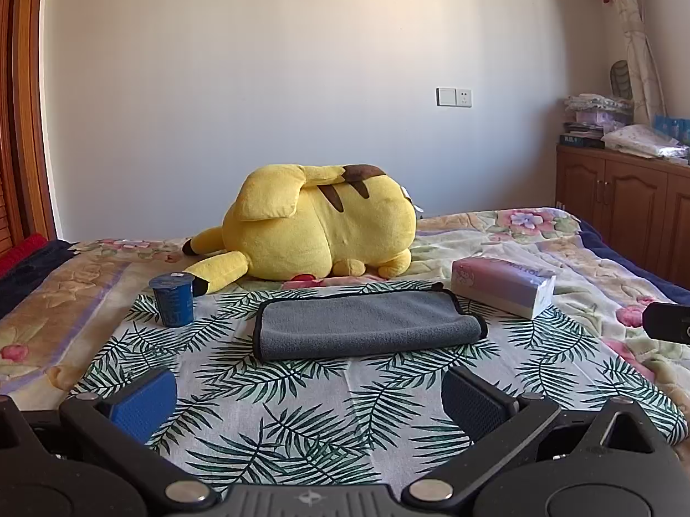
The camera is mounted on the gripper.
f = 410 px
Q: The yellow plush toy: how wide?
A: Somewhere near 0.214m.
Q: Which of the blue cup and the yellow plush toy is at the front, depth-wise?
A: The blue cup is closer to the camera.
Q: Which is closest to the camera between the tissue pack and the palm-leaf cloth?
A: The palm-leaf cloth is closer to the camera.
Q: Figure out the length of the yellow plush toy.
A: Approximately 0.387m.
